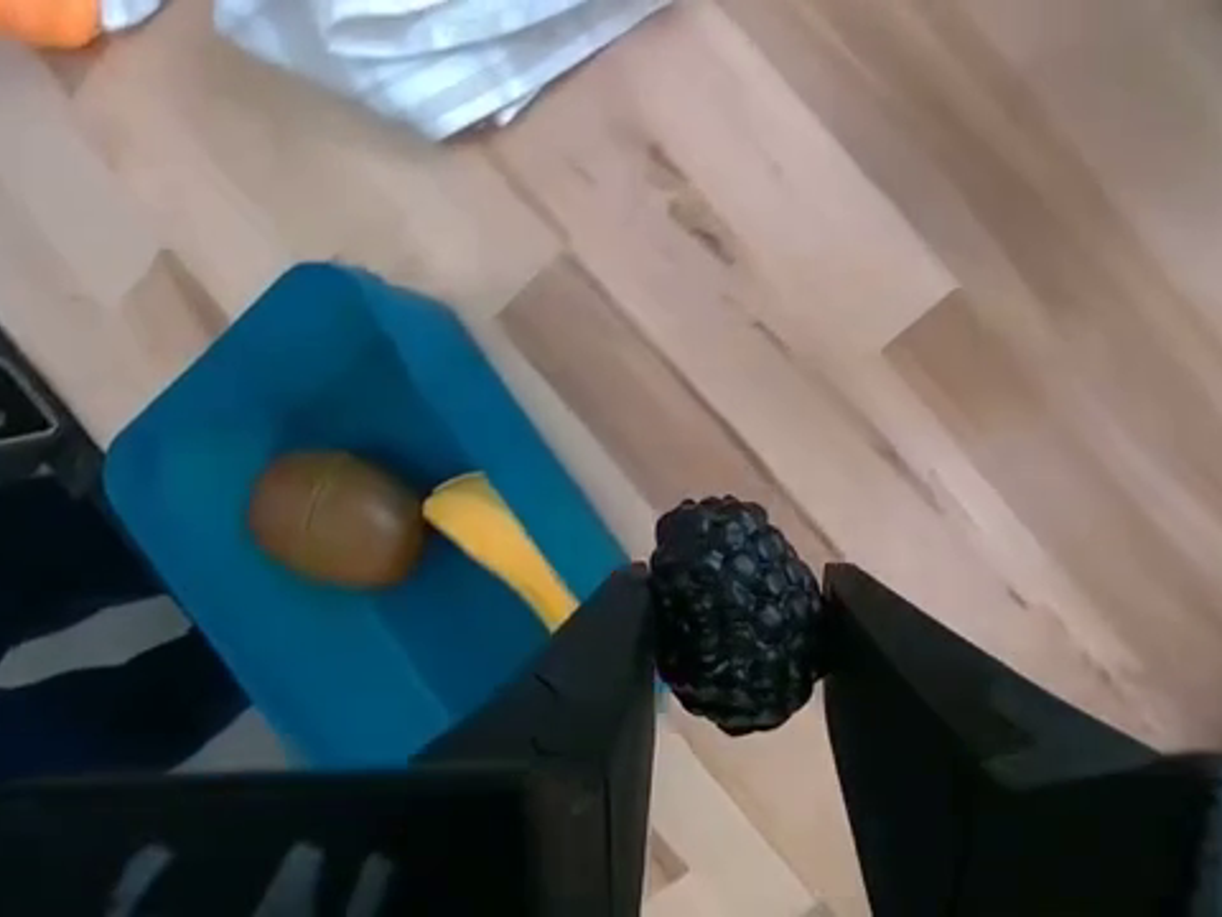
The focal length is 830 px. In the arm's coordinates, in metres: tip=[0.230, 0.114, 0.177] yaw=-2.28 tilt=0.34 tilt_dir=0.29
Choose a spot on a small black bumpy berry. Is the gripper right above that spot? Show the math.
Small black bumpy berry: pixel (734, 615)
Going straight down, the gripper lands at: (748, 597)
Error right in the picture ≈ 0.001 m
Error up in the picture ≈ 0.003 m
Picture right, in the arm's axes = (cos(yaw), sin(yaw)) = (cos(-2.28), sin(-2.28)) = (-0.651, -0.759)
Picture up, in the arm's axes = (-sin(yaw), cos(yaw)) = (0.759, -0.651)
Move = error right · picture right + error up · picture up = 0.001 · (-0.651, -0.759) + 0.003 · (0.759, -0.651) = (0.002, -0.003) m
Goal = tip + move = (0.230, 0.114) + (0.002, -0.003) = (0.232, 0.111) m
Distance to move = √(0.002² + (-0.003)²) = 0.004 m
Lined up (within 0.02 m)? 0.004 < 0.02, so yes
